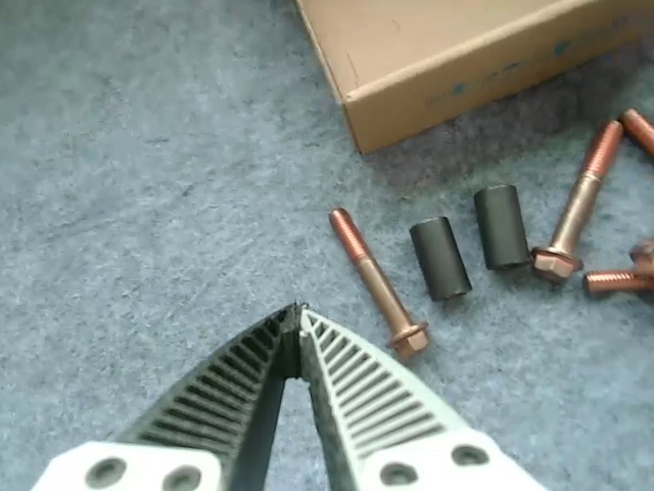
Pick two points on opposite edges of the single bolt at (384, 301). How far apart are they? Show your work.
True size ≈ 7.1 cm
Edge pixels: (330, 223), (419, 350)
Apparent size = √((419 - 330)² + (350 - 223)²) = 155 px
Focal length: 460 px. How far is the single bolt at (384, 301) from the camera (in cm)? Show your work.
Distance = focal length · true size / apparent size = 460 · 7.1 / 155 = 21.1 cm
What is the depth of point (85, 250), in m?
0.250
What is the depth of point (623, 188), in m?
0.196
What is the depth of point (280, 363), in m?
0.115
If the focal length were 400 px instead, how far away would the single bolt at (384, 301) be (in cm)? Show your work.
Distance = focal length · true size / apparent size = 400 · 7.1 / 155 = 18.3 cm
